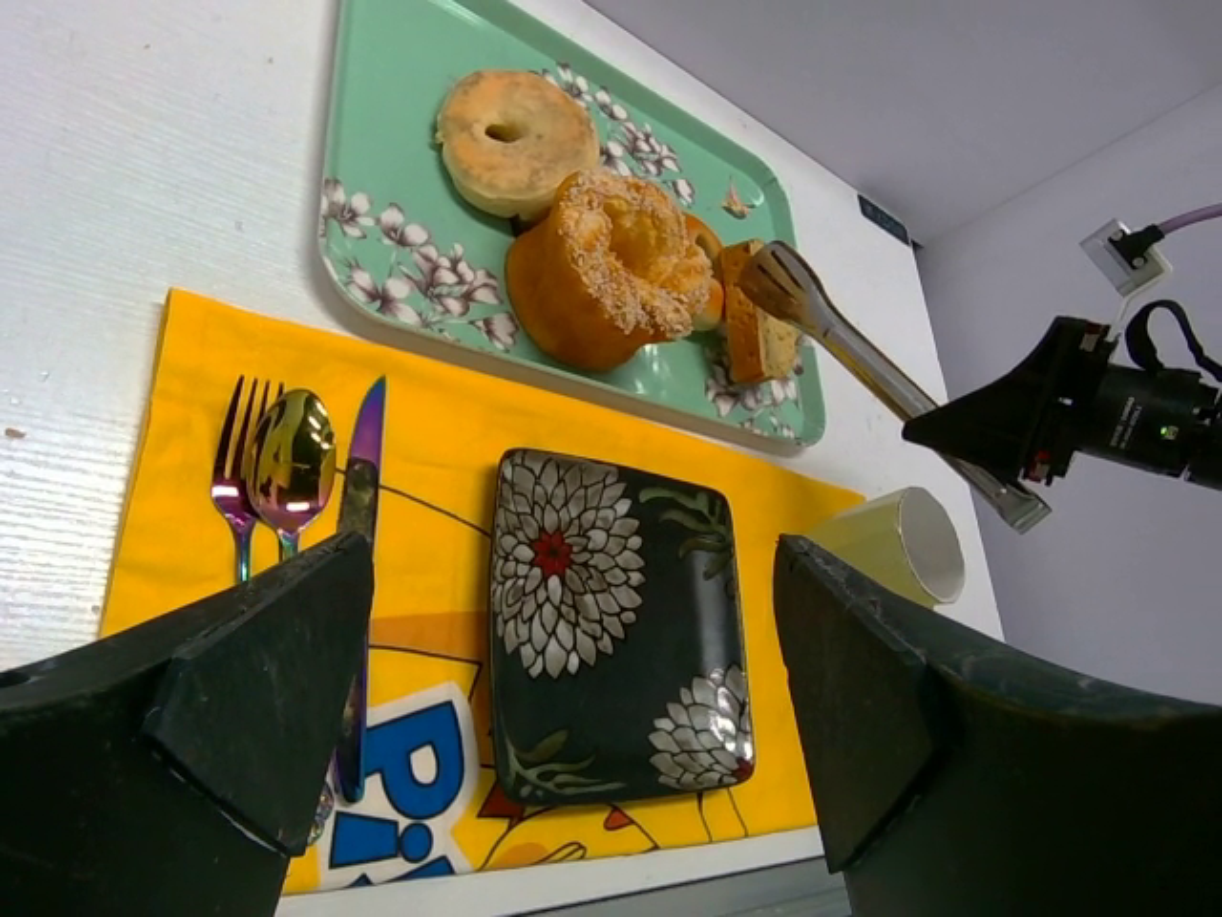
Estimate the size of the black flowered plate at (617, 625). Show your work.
Actual size ≈ 19.3 cm
Opposite edges: (602, 464), (628, 797)
Size in pixels = √((628 − 602)² + (797 − 464)²) = 334 px
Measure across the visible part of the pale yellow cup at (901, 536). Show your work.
Actual size ≈ 9.3 cm
Opposite edges: (855, 507), (963, 575)
Size in pixels = √((963 − 855)² + (575 − 507)²) = 128 px
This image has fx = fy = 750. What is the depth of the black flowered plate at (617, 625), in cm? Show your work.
Distance from the camera = focal length × actual size ÷ size in pixels = 750 × 19.3 ÷ 334 = 43.3 cm
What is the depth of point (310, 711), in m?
0.118
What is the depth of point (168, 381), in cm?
34.1
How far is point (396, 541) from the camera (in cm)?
39.3
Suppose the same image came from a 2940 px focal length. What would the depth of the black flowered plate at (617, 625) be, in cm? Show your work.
Distance from the camera = focal length × actual size ÷ size in pixels = 2940 × 19.3 ÷ 334 = 169.9 cm
